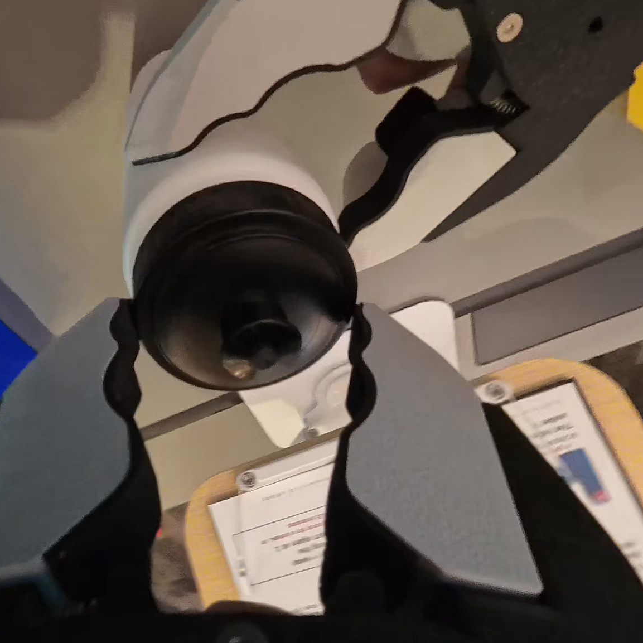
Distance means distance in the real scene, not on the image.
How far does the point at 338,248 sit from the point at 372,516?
0.251ft

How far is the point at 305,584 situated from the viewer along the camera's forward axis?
1.096 ft

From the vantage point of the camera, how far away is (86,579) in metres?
0.059

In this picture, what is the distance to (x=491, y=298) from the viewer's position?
47.2 centimetres

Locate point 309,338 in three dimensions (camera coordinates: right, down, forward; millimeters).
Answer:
(-5, 5, 132)

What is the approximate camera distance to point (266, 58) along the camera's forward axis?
11.8 cm

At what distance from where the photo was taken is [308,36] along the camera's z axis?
117 mm

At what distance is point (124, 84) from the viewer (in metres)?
0.258

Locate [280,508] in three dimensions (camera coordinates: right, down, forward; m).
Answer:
(-0.035, 0.148, 0.346)

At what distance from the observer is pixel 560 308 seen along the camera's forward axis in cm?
50.9

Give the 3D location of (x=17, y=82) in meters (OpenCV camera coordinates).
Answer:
(-0.176, -0.138, 0.239)

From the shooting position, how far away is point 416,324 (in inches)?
18.26

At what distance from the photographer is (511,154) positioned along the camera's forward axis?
6.23 inches
